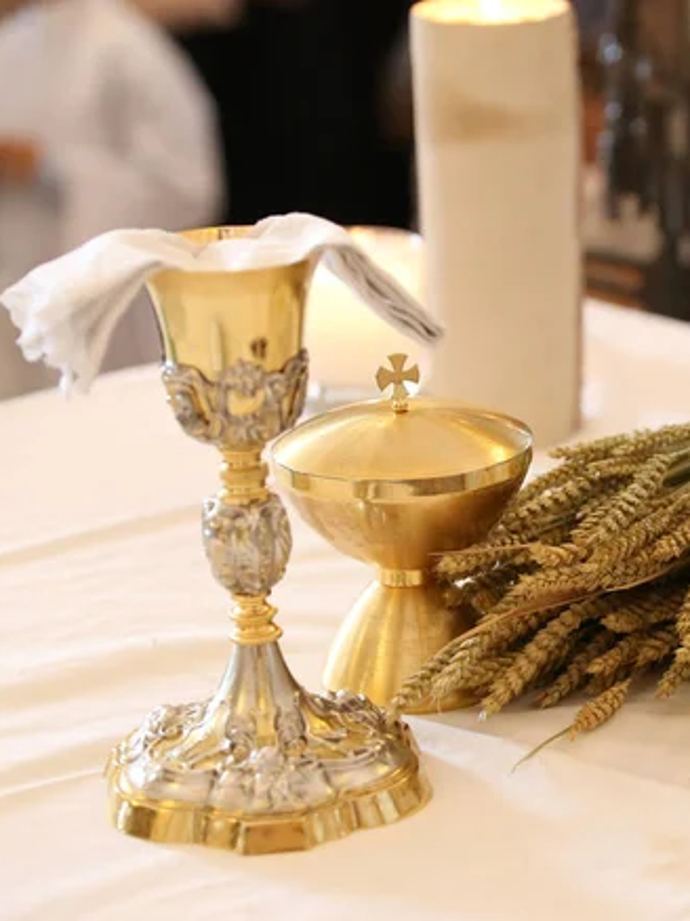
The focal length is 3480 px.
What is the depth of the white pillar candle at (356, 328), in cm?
225.5
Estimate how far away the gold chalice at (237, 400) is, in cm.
159.7
